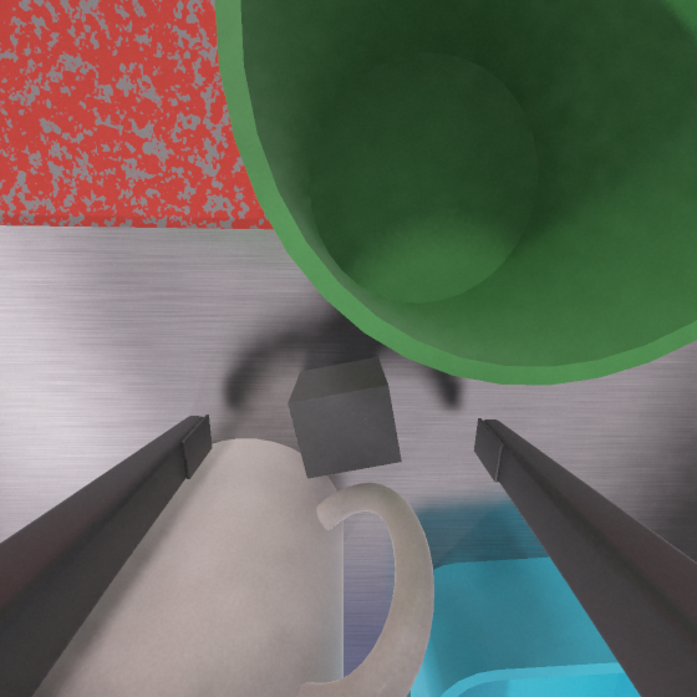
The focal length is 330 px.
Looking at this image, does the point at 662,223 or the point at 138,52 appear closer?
the point at 662,223

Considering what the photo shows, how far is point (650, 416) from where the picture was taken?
5.76 inches

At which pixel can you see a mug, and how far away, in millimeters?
(250, 591), 83 millimeters

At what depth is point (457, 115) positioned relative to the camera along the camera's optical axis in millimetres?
112

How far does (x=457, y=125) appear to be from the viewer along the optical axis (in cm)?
11.2

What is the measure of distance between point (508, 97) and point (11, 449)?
245 mm

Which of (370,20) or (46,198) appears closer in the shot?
(370,20)

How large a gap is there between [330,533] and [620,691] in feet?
0.685

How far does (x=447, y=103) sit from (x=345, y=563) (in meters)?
0.202

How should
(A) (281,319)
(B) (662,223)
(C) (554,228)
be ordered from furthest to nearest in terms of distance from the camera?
(A) (281,319) → (C) (554,228) → (B) (662,223)

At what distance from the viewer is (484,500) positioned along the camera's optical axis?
0.157 m

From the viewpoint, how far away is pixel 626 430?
0.148 m

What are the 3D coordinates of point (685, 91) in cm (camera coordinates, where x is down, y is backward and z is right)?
(-5.2, -6.6, 6.8)

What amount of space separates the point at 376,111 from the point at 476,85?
0.112ft

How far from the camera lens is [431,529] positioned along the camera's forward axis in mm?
160

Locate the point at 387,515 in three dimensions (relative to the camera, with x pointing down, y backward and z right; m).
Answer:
(0.052, -0.102, 0.012)

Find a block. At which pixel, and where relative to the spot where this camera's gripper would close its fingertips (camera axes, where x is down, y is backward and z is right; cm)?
(344,418), offset (-1.0, 1.9, 0.0)

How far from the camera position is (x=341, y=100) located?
0.110 metres

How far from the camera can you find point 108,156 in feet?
0.390
